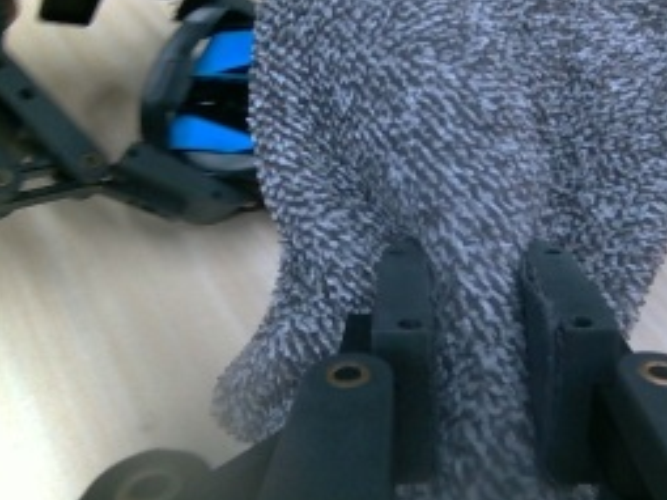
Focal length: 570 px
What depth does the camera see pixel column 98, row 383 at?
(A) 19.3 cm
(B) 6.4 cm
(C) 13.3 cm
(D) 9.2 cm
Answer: (A) 19.3 cm
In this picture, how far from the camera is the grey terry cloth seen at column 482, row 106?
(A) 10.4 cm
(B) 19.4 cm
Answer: (A) 10.4 cm
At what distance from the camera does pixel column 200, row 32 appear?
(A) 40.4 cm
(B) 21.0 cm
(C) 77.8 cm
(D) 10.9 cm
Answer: (B) 21.0 cm
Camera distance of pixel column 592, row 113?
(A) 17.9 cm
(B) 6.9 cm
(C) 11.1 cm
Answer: (C) 11.1 cm
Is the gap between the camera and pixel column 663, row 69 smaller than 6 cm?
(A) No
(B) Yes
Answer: (A) No
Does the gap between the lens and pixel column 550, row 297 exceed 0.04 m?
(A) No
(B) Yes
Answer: (B) Yes
